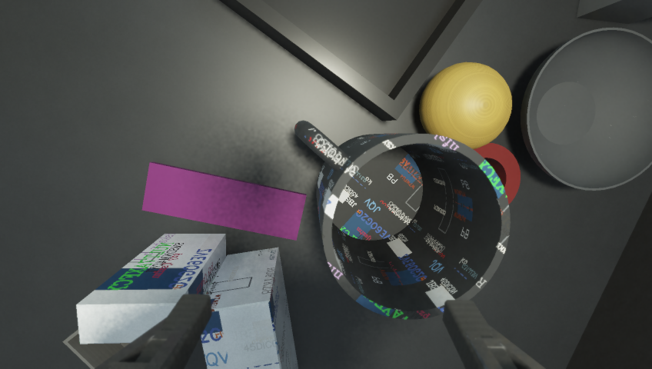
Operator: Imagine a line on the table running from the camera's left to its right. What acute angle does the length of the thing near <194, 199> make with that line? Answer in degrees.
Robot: 13
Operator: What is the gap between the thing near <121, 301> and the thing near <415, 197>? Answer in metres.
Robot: 0.07
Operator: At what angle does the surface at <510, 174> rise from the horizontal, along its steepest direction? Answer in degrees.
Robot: 0
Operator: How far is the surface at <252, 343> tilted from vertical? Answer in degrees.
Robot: 90
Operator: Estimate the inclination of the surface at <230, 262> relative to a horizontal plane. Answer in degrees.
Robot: 90
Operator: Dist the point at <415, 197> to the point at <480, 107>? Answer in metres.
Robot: 0.09
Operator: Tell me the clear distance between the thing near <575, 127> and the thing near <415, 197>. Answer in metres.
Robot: 0.06
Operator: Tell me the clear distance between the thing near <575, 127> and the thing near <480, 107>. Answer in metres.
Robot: 0.01
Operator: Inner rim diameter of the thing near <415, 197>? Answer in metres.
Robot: 0.08
